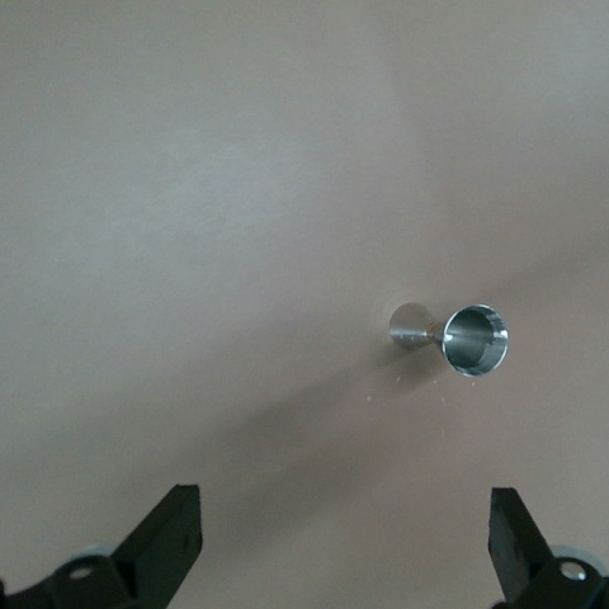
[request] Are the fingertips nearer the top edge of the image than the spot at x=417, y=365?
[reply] no
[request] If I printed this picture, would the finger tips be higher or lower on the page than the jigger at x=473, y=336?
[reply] lower
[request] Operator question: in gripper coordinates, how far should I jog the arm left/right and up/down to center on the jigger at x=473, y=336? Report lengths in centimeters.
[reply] 7.6 to the right, 2.8 up
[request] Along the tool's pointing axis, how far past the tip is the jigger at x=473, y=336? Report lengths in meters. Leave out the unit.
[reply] 0.178
